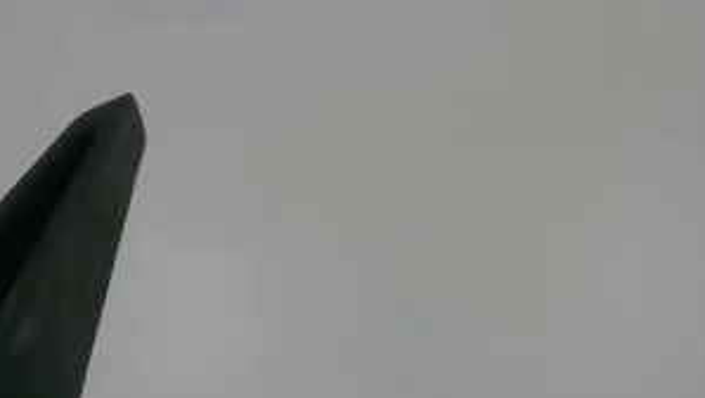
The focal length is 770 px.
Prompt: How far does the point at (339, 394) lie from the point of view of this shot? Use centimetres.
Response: 25.3cm

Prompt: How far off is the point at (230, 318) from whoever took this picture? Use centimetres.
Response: 27.6cm

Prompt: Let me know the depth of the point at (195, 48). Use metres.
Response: 0.387m

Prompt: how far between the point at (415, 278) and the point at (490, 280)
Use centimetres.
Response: 2.8cm

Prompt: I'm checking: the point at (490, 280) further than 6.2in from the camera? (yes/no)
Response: yes

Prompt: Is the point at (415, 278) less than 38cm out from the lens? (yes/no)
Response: yes

